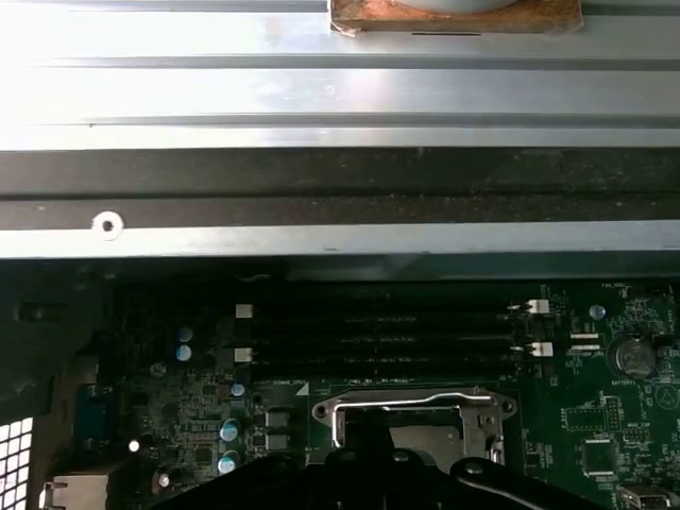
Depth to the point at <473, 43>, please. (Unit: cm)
26.4
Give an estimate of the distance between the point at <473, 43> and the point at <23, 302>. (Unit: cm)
27.2
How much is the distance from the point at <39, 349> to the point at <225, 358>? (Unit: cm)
8.6
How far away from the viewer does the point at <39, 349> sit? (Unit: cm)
13.9
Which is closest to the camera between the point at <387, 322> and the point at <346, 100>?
point at <387, 322>
